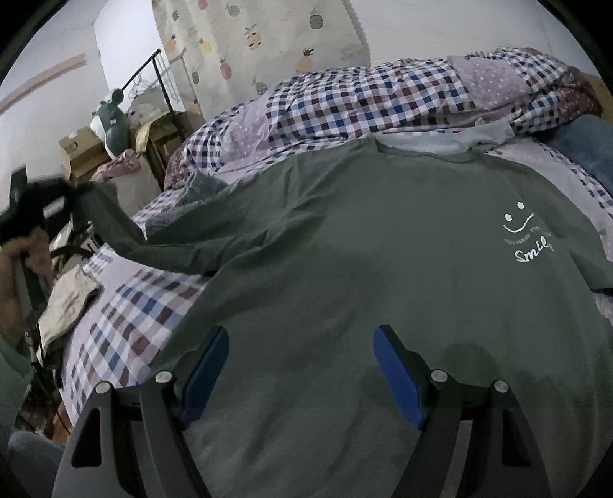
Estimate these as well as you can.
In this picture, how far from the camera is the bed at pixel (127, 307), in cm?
28.5 cm

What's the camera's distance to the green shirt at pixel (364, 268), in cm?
21.5 cm

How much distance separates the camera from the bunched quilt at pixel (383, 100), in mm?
526 mm

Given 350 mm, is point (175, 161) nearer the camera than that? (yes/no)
no

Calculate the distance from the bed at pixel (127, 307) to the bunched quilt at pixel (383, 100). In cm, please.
77.5 cm

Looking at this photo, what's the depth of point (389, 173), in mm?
313 mm

